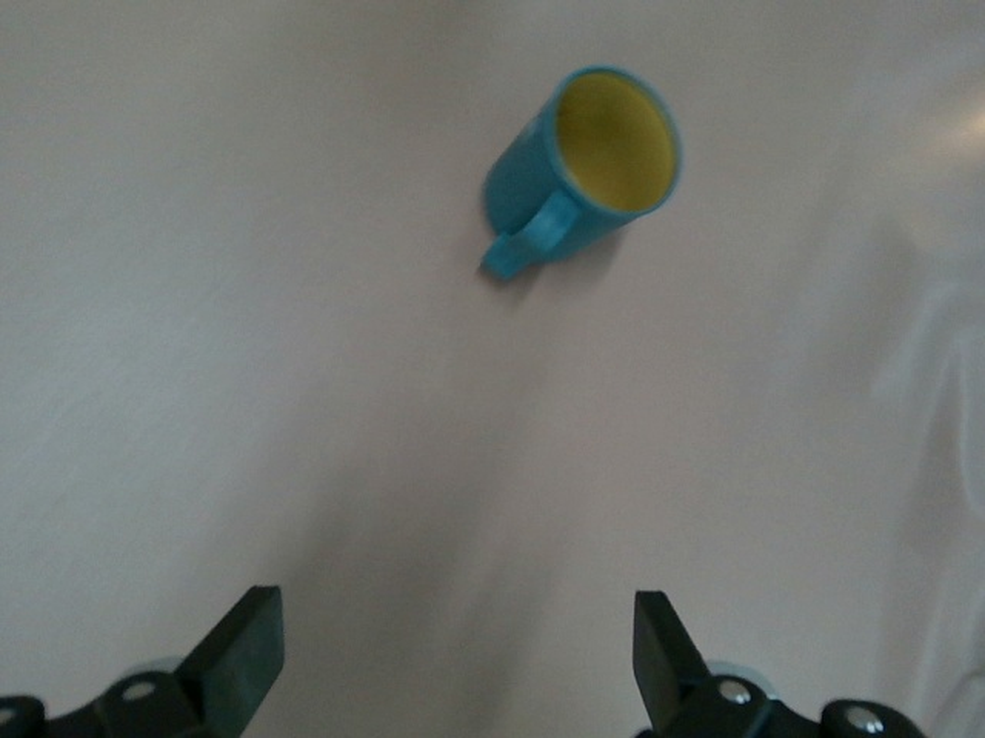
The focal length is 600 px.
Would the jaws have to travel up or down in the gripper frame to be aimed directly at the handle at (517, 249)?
up
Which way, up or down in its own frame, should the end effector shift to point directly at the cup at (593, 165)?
up
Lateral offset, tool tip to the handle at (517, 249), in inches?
0.8 to the right
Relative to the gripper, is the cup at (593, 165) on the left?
no
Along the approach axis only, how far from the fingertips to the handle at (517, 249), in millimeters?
169
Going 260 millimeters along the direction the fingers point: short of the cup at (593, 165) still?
no
